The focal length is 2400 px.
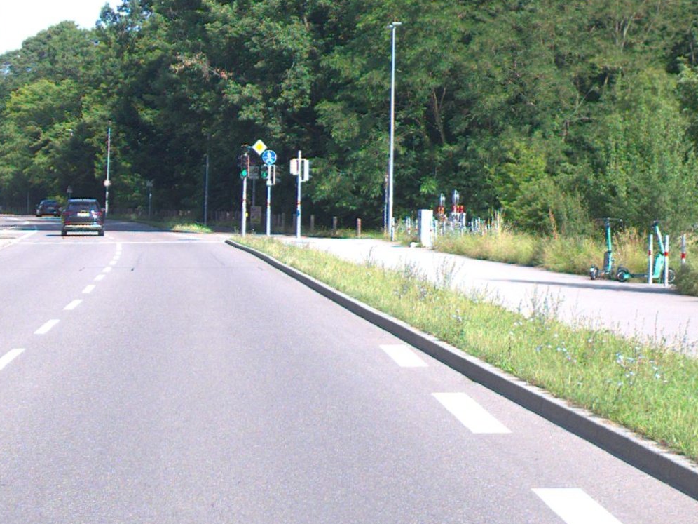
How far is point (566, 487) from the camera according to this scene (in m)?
12.7

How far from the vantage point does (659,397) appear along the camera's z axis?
15.4 metres

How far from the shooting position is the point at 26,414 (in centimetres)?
1708

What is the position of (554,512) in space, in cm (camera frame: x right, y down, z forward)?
(100, 121, 1174)

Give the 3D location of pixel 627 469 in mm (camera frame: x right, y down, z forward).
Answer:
(1560, 1156, 13553)

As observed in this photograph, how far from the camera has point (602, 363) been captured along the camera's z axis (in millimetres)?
19262

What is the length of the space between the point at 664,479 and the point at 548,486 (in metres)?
0.70

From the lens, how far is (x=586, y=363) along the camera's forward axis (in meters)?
19.3

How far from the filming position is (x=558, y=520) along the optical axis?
11382 mm

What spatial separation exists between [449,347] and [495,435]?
790 centimetres

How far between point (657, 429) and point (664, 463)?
84cm

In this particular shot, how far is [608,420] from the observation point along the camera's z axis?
15344 millimetres

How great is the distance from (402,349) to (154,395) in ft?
18.4

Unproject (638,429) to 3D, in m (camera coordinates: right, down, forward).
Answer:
(1.77, 1.01, 14.74)

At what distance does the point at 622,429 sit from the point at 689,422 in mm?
996

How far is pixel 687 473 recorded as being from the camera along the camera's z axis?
12850 millimetres

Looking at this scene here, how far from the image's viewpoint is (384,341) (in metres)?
25.1
